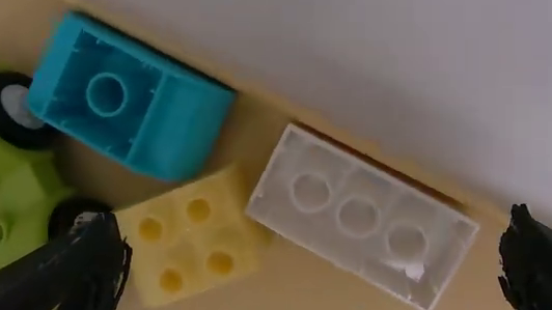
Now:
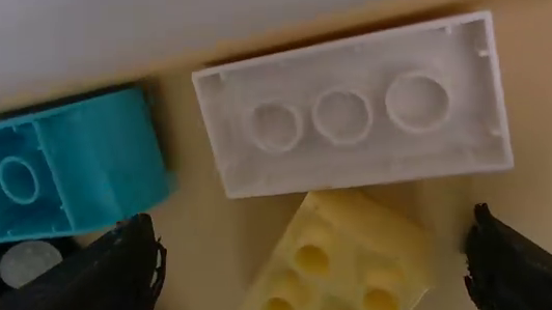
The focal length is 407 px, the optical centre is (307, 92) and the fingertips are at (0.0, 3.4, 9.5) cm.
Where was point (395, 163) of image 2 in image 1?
[365, 264]
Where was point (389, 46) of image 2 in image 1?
[416, 201]
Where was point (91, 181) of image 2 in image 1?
[165, 138]
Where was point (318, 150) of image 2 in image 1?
[322, 224]
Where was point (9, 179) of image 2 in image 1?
[98, 87]
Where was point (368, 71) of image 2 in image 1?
[393, 205]
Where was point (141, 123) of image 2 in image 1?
[219, 122]
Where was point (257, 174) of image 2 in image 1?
[268, 210]
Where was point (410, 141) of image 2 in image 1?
[383, 258]
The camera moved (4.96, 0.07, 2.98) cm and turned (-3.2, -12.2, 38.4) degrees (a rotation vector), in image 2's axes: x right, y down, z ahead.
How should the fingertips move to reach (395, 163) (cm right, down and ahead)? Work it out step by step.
In image 1: (365, 264)
Lens distortion: small
Corrected for the turn = (365, 264) rotated by (3.2, 12.2, -38.4) degrees = (545, 146)
Disparity in x = 545 - 395 = 150 px
Pixels from centre = 545 - 307 = 238 px
Depth = (focal length * move right - pixels from centre * move ahead) / disparity = (407 * 4.96 - 238 * 2.98) / 150 = (2018.72 - 709.24) / 150 = 1309.48 / 150 = 8.7 cm
Right of the camera = (x - centre x) * depth / focal length = (395 - 307) * 8.7 / 407 = 1.9 cm
Down from the camera = (y - centre y) * depth / focal length = (163 - 92) * 8.7 / 407 = 1.5 cm
From the fingertips = (right, down, depth) - fingertips = (1.9, 1.5, 8.7) - (0.0, 3.4, 9.5) = (1.9, -1.9, -0.8) cm
Between the fingers? no
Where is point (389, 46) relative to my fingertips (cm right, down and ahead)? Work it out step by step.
In image 1: (416, 201)
Lens distortion: small
Corrected for the turn = (416, 201) rotated by (3.2, 12.2, -38.4) degrees = (551, 59)
Disparity in x = 551 - 389 = 162 px
Pixels from centre = 551 - 307 = 244 px
Depth = (focal length * move right - pixels from centre * move ahead) / disparity = (407 * 4.96 - 244 * 2.98) / 162 = (2018.72 - 727.12) / 162 = 1291.6 / 162 = 8.0 cm
Right of the camera = (x - centre x) * depth / focal length = (389 - 307) * 8.0 / 407 = 1.6 cm
Down from the camera = (y - centre y) * depth / focal length = (46 - 92) * 8.0 / 407 = -0.9 cm
From the fingertips = (right, down, depth) - fingertips = (1.6, -0.9, 8.0) - (0.0, 3.4, 9.5) = (1.6, -4.3, -1.5) cm
Between the fingers? no
